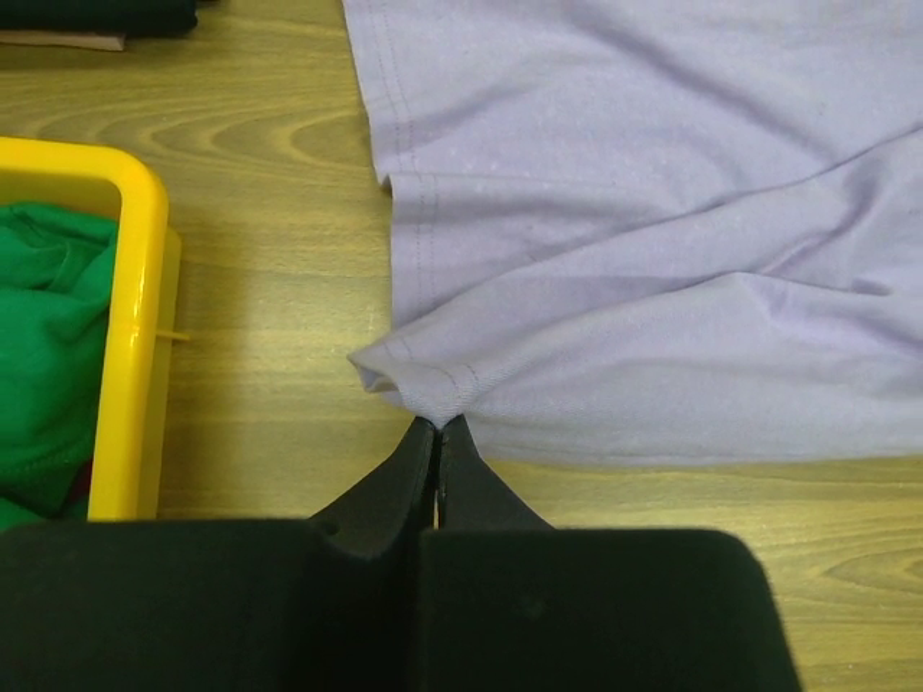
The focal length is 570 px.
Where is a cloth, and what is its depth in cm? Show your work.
Pixel: (55, 251)
Opposite edges: (58, 209), (58, 511)
Span in pixels = 511 - 209 = 302 px
Actual span ≈ 11.6 cm
Depth = focal length × actual span / span in pixels = 570 × 11.6 / 302 = 21.9 cm
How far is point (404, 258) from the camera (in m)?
0.259
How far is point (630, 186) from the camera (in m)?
0.269
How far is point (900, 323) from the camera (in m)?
0.267
